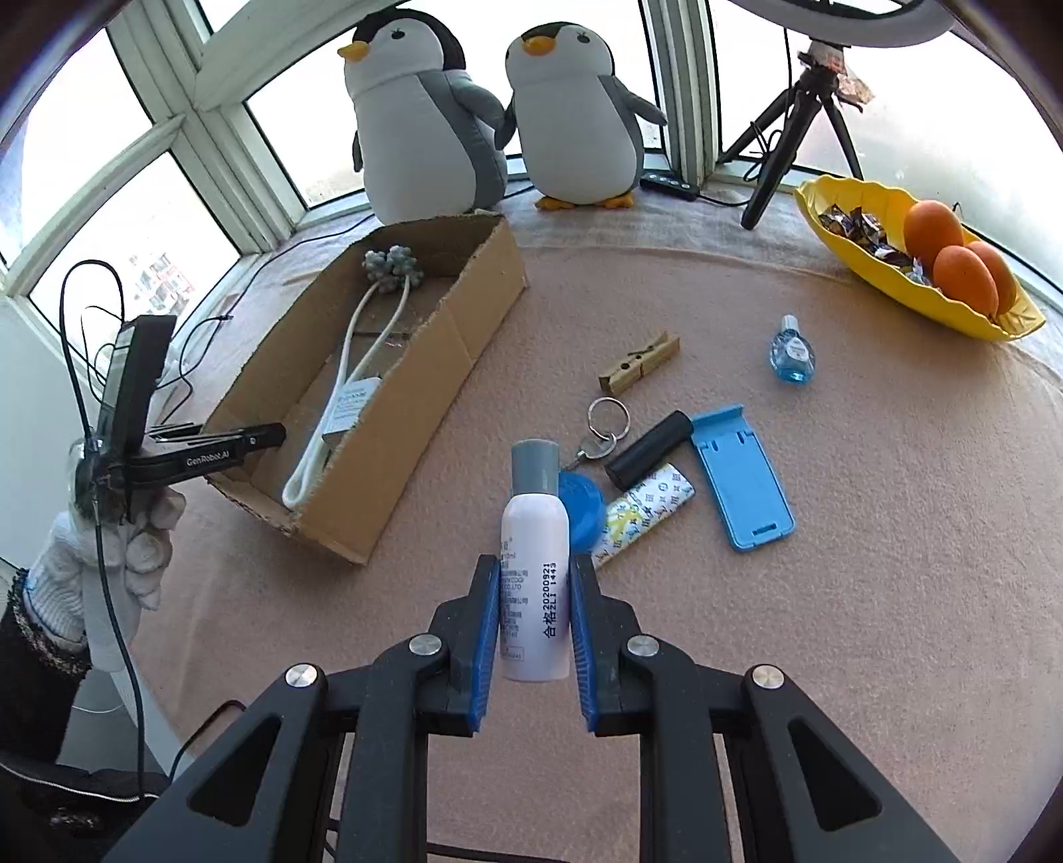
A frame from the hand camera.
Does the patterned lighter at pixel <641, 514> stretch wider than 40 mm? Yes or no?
No.
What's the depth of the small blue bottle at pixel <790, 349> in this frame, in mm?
209
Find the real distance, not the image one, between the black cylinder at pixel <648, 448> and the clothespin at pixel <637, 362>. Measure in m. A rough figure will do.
0.06
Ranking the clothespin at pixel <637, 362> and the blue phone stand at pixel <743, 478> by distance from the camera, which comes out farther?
clothespin
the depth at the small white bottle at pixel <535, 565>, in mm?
106
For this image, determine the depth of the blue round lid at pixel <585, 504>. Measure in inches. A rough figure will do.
7
